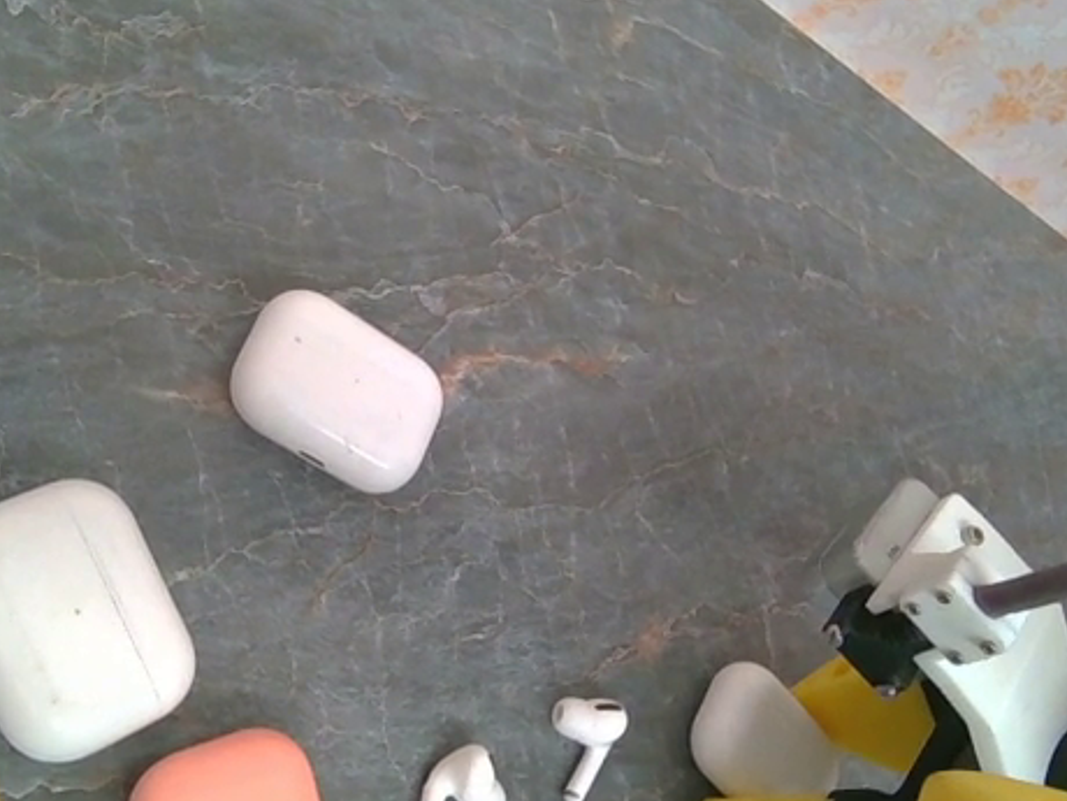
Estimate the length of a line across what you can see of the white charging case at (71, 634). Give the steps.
Physical span ~ 5.8 cm
Opposite edges: (8, 500), (120, 737)
Span in the image = sqrt((120 - 8)**2 + (737 - 500)**2) = 262 px
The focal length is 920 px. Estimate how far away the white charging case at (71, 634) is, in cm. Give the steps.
Distance from the camera = focal length * physical span / span in the image = 920 * 5.8 / 262 = 20.4 cm
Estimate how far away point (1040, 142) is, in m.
0.564
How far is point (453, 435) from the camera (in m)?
0.291
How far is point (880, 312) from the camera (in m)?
0.449
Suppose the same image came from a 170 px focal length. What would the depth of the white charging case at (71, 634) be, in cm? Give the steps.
Distance from the camera = focal length * physical span / span in the image = 170 * 5.8 / 262 = 3.8 cm
